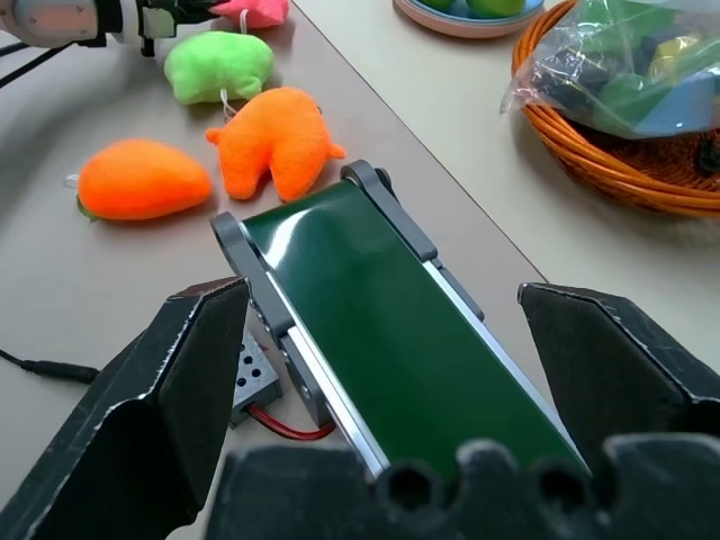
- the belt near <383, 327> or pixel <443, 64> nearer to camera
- the belt near <383, 327>
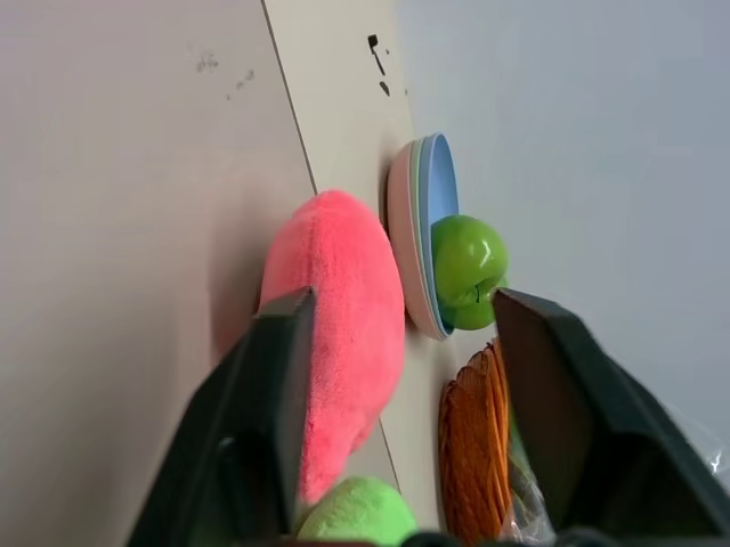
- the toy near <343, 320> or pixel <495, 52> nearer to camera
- the toy near <343, 320>
